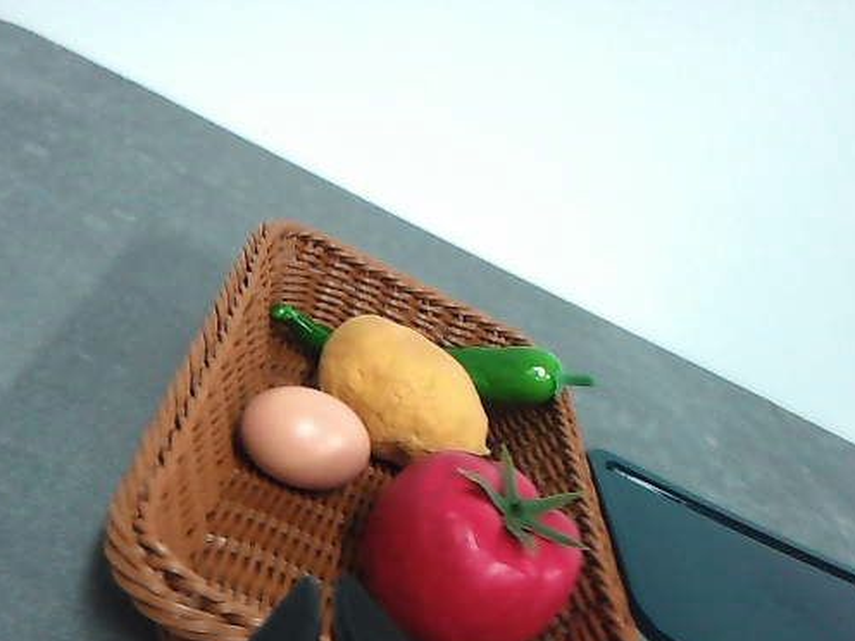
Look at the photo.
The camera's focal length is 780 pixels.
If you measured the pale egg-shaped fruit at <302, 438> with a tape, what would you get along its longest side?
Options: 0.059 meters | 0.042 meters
0.059 meters
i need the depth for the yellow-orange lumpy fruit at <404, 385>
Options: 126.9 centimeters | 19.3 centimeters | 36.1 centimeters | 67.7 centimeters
36.1 centimeters
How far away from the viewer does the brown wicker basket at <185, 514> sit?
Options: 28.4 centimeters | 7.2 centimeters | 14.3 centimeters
28.4 centimeters
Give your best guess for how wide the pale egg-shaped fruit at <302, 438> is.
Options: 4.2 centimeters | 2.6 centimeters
4.2 centimeters
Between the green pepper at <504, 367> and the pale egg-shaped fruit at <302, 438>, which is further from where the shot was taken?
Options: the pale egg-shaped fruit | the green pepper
the green pepper
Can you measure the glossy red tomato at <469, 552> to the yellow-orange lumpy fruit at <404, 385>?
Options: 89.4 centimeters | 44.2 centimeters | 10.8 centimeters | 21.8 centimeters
10.8 centimeters
